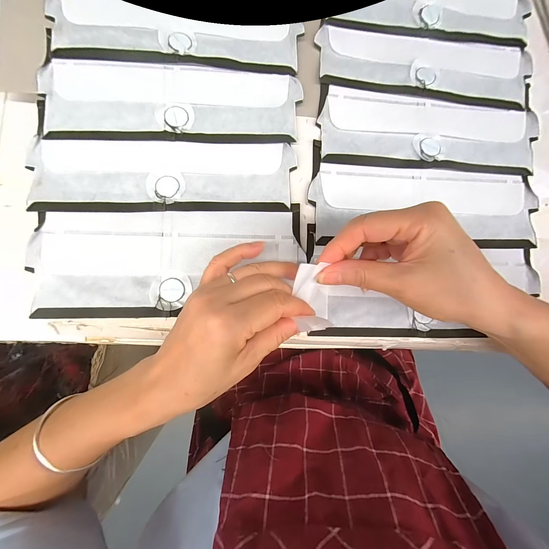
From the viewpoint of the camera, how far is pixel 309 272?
0.19m

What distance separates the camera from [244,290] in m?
0.18

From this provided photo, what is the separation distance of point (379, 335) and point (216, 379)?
0.532 ft

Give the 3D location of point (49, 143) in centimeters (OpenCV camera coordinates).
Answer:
(-20.5, -11.9, 23.3)

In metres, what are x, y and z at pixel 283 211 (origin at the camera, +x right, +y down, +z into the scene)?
(0.009, -0.062, 0.252)

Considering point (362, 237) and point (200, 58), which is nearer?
point (362, 237)

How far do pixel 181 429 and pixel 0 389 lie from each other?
0.906 feet

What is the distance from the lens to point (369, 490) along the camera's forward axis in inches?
8.08

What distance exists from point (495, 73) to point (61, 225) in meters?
0.47

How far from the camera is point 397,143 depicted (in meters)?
0.27

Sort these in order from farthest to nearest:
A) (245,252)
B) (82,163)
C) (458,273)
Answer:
(82,163), (245,252), (458,273)

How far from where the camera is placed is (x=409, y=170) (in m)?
0.27

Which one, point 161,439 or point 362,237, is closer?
point 362,237

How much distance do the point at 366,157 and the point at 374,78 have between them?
90 millimetres

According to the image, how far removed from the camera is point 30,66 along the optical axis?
23.5cm

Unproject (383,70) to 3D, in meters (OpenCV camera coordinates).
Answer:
(0.116, -0.218, 0.272)

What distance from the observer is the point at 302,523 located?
18.7cm

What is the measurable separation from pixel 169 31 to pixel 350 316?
12.93 inches

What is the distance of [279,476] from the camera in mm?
219

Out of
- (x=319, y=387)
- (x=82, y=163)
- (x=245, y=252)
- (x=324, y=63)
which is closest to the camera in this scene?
(x=245, y=252)

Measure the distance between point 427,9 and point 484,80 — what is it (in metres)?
0.10

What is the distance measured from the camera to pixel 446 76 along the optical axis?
0.907 feet

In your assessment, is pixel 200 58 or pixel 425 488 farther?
pixel 200 58
